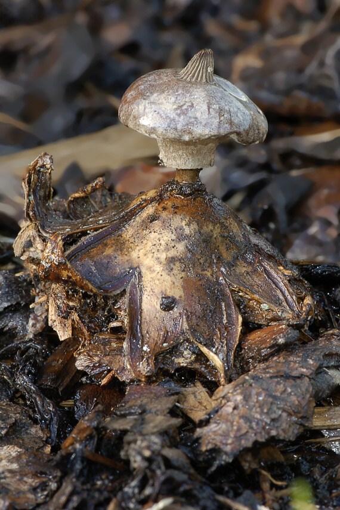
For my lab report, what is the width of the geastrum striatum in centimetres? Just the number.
4.7
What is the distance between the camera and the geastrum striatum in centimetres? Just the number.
13.8
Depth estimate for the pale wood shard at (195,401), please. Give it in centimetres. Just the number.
12.9
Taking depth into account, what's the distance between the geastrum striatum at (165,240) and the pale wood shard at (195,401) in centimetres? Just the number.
2.8
